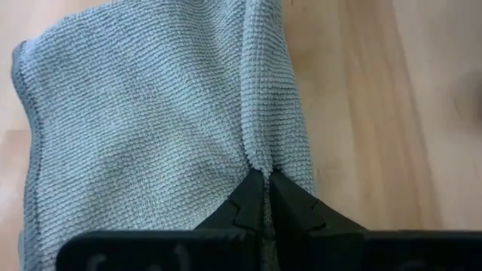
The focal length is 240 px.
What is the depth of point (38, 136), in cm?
11.6
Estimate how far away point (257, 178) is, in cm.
9.4
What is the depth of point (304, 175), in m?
0.103
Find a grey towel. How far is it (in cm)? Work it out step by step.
Pixel: (154, 79)
Edge pixels: (32, 146), (297, 93)
Span in the image = sqrt((297 - 32)^2 + (146 - 93)^2) = 270 px
Physical span: about 12.8 cm
Distance = focal length * physical span / span in the image = 240 * 12.8 / 270 = 11.4 cm
